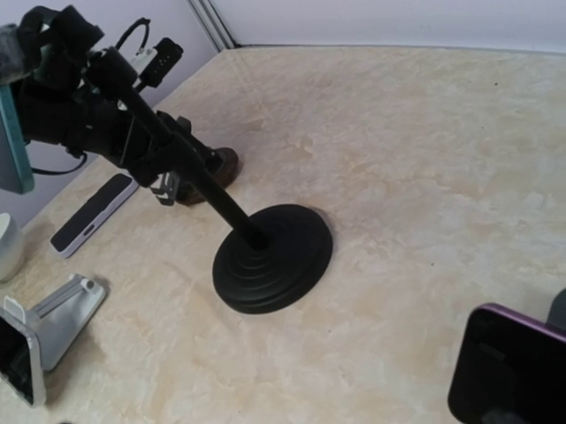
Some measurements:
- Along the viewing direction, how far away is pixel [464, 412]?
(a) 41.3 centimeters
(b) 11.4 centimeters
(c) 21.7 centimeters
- c
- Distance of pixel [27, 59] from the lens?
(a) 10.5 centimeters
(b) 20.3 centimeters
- b
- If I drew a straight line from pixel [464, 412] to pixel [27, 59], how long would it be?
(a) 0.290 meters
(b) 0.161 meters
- a
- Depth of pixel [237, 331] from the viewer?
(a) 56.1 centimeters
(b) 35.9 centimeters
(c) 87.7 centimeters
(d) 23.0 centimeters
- b
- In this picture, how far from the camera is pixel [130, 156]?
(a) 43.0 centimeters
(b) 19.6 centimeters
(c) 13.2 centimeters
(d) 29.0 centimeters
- a
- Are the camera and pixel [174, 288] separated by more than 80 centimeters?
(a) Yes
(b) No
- b
